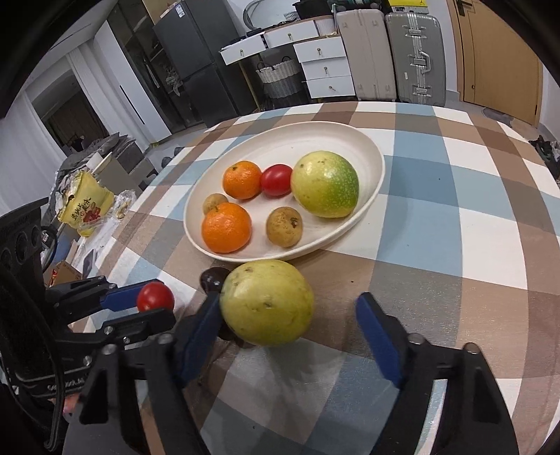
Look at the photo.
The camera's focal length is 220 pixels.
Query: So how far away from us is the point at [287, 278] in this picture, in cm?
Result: 10 centimetres
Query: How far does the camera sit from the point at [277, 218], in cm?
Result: 15 centimetres
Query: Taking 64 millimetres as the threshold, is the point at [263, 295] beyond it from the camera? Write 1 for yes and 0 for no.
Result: 1
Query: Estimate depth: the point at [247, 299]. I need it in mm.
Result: 94 millimetres
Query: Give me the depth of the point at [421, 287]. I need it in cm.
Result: 12 centimetres
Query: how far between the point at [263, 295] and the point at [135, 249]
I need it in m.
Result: 0.26 metres
